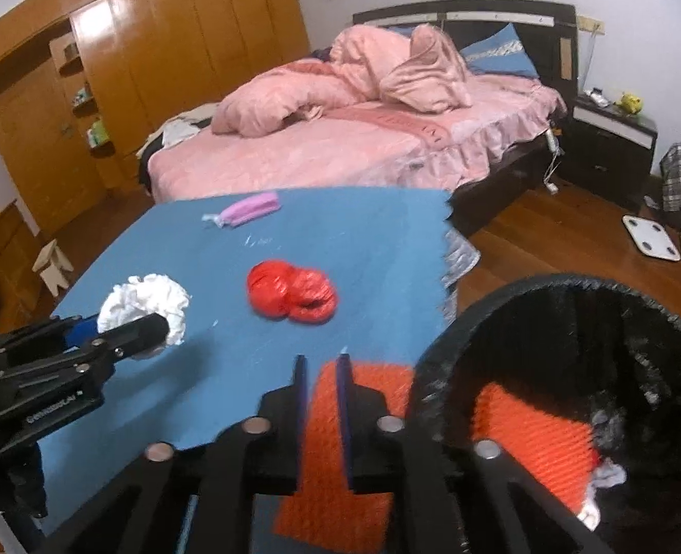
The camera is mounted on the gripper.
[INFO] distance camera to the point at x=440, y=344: 210 mm.
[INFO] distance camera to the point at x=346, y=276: 321 mm.
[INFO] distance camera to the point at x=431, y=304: 281 mm.
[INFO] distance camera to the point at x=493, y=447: 64 mm.
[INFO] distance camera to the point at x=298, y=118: 1053 mm.
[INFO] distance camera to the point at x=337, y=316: 282 mm.
